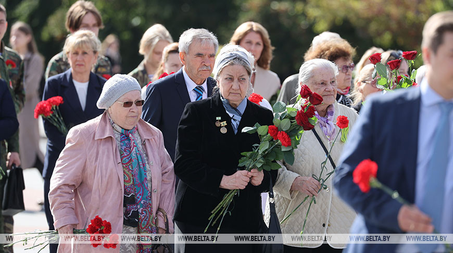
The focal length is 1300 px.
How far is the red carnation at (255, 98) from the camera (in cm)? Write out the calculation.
Edges: (249, 95), (262, 101)
Physical span ≈ 10.4 cm
Span in pixels = √((262 - 249)² + (101 - 95)²) = 14 px
Distance from the camera = focal length × physical span / span in pixels = 1300 × 10.4 / 14 = 965.7 cm
